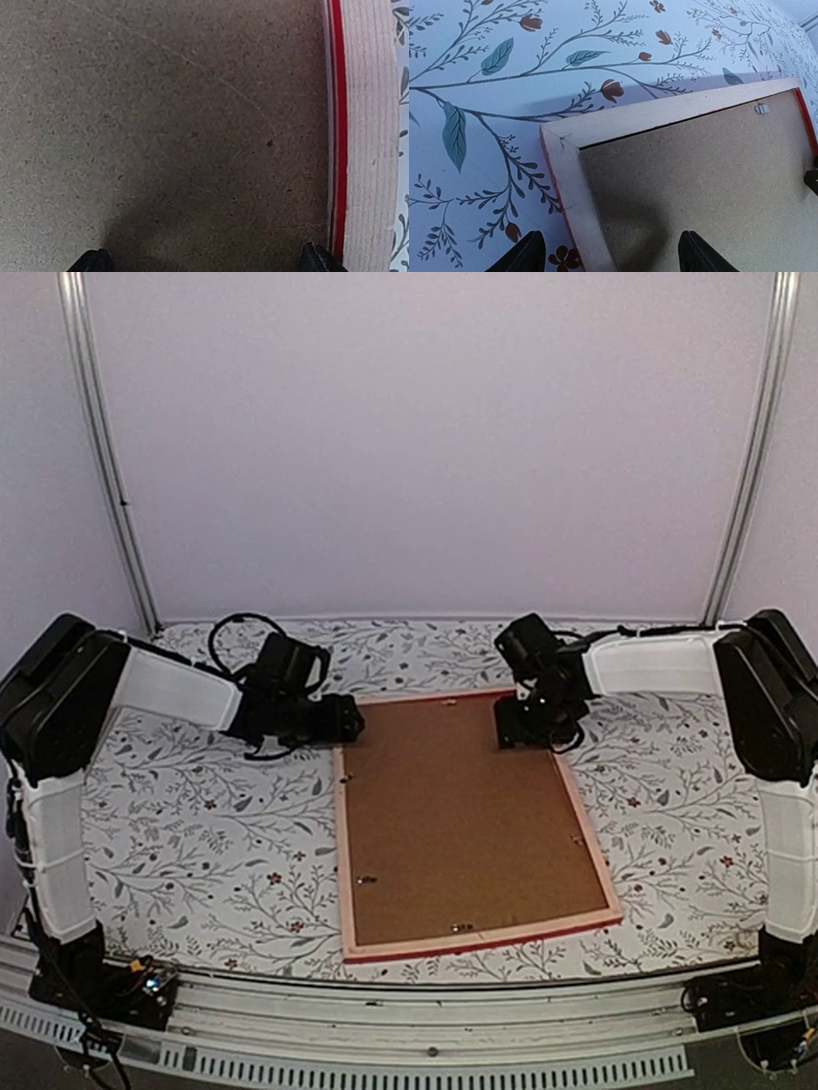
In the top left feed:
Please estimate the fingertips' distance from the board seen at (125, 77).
0.059 m
